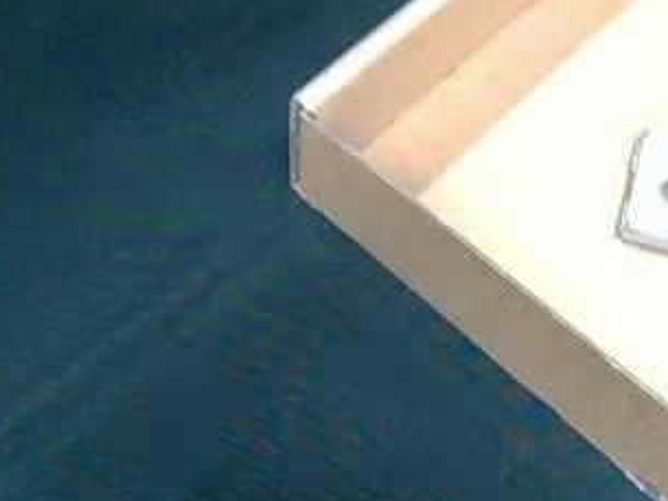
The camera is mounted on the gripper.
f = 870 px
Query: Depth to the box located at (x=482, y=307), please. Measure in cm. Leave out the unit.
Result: 21.1
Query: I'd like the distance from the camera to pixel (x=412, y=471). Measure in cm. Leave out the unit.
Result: 21.1
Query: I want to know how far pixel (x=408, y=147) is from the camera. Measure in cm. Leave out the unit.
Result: 25.5
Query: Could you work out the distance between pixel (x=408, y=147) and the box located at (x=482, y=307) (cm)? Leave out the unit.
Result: 6.3
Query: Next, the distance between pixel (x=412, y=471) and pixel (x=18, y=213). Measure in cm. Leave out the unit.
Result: 12.7
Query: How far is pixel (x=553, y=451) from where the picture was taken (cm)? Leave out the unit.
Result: 21.6
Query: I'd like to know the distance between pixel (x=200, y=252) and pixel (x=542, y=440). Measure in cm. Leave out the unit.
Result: 9.9
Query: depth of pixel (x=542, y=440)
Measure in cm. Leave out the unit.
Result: 21.8
